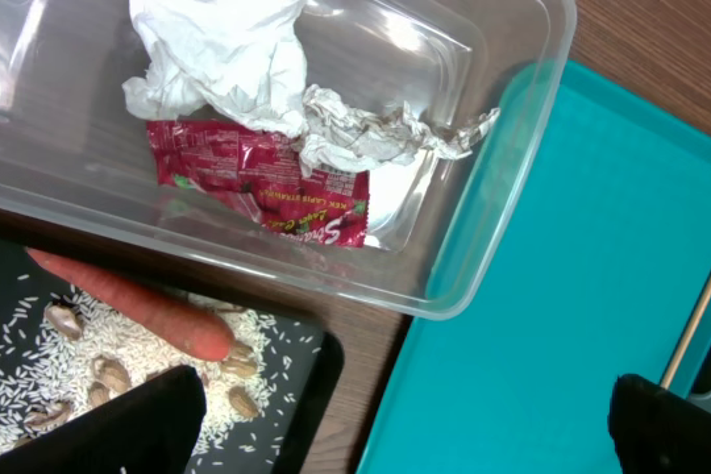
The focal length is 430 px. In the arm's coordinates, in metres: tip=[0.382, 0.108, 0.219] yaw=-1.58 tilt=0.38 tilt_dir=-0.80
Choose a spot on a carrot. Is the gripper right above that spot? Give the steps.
Carrot: pixel (194, 329)
Where the gripper would land: (327, 239)
Gap right in the picture ~ -0.083 m
Gap up in the picture ~ -0.058 m
Picture right, in the arm's axes = (cos(yaw), sin(yaw)) = (cos(-1.58), sin(-1.58)) = (-0.009, -1.000)
Picture up, in the arm's axes = (-sin(yaw), cos(yaw)) = (1.000, -0.009)
Move = gap right * picture right + gap up * picture up = -0.083 * (-0.009, -1.000) + (-0.058) * (1.000, -0.009) = (-0.057, 0.084) m
New position = tip + move = (0.382, 0.108) + (-0.057, 0.084) = (0.325, 0.192) m
Distance to move = sqrt((-0.057)**2 + 0.084**2) = 0.102 m
Lined up (within 0.02 m)? 0.102 >= 0.02, so no
